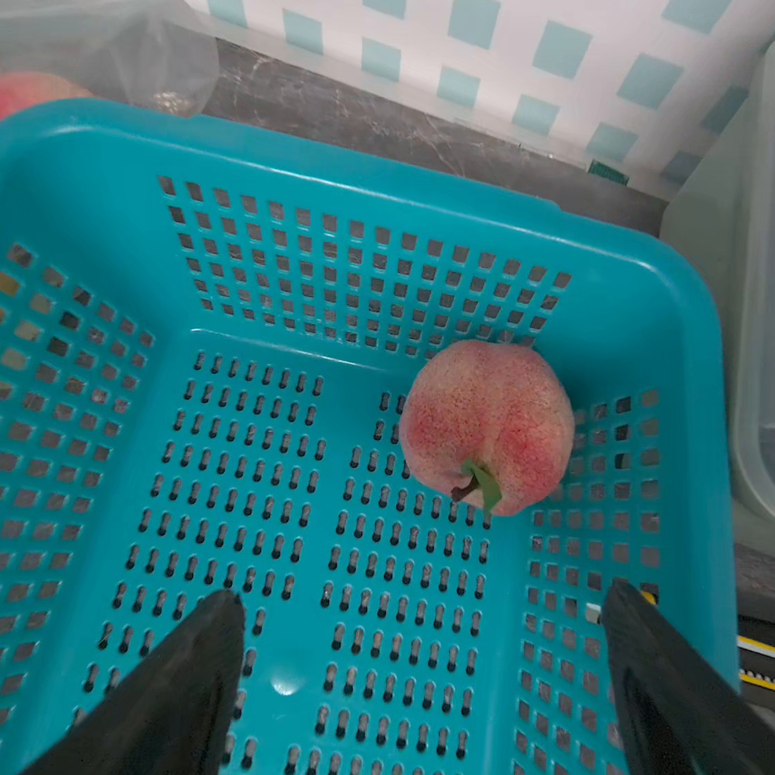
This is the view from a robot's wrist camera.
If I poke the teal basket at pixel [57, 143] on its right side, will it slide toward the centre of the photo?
No.
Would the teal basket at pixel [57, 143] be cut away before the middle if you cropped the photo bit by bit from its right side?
No.
